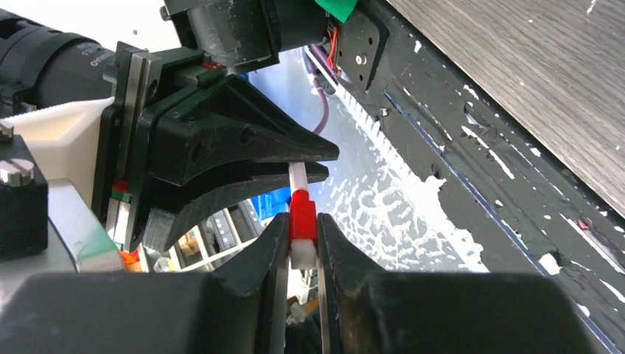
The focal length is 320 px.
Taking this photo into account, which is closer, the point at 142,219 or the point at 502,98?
the point at 142,219

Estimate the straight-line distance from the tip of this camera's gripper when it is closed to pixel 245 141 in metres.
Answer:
0.045

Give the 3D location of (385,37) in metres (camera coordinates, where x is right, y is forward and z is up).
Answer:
(0.067, 0.275, 0.124)

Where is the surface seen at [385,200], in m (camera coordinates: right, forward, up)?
(0.090, 0.371, -0.022)

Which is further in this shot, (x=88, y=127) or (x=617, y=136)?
(x=617, y=136)

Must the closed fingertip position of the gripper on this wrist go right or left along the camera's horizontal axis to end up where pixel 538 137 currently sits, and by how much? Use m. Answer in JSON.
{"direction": "right", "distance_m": 0.139}

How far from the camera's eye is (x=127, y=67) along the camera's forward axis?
10.8 cm

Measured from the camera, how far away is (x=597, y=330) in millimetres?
194

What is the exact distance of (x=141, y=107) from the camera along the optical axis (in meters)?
0.111

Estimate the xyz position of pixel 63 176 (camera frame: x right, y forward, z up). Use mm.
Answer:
(-70, 90, 1)

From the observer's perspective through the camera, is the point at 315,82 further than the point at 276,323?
Yes

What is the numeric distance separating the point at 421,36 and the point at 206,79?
172 mm

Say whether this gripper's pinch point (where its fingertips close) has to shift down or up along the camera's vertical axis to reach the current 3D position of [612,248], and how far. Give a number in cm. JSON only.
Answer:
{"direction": "down", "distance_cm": 1.8}

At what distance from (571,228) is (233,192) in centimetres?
19.7

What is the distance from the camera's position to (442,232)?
0.974 ft

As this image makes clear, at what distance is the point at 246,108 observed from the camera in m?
0.174

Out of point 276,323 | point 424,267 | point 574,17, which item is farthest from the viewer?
point 424,267

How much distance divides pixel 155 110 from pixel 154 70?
13mm

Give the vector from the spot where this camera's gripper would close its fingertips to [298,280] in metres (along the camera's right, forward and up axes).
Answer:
(-0.026, 0.735, -0.258)

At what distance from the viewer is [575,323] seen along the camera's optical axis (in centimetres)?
3.1

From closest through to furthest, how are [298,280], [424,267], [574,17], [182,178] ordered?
[182,178], [574,17], [424,267], [298,280]

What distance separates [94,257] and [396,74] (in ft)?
0.877

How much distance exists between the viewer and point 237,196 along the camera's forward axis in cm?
16.6

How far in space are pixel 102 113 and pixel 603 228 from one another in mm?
243

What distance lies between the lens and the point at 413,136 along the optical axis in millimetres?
287

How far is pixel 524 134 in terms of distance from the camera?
0.638ft

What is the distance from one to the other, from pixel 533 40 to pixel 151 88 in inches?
7.54
